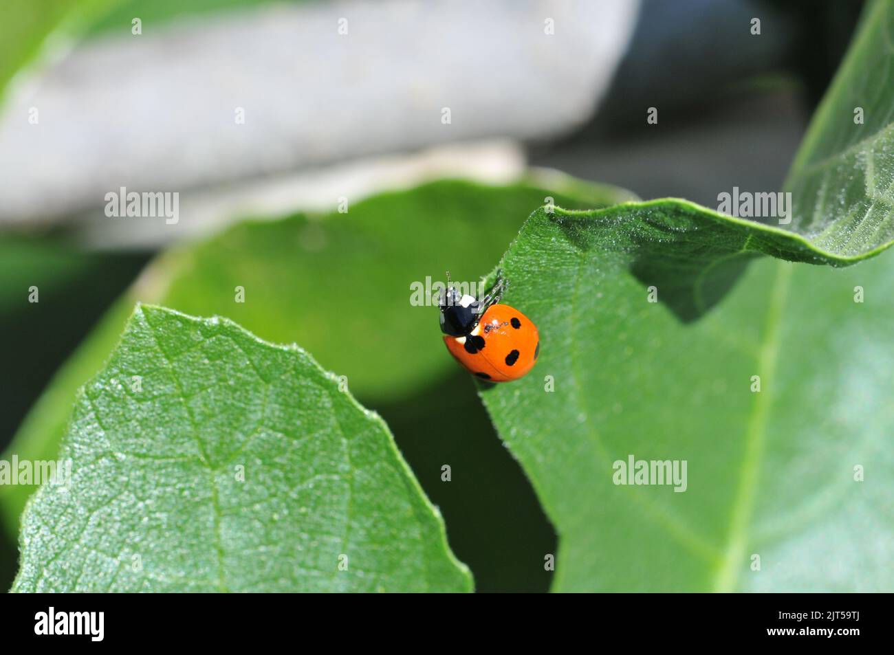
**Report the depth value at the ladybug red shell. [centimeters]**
8.3 cm

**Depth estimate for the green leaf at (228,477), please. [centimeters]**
7.1 cm

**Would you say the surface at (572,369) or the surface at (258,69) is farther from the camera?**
the surface at (258,69)

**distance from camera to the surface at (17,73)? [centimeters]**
10.2 cm

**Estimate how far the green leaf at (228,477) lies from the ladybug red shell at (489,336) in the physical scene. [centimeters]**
2.0 cm

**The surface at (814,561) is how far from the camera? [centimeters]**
8.8 cm

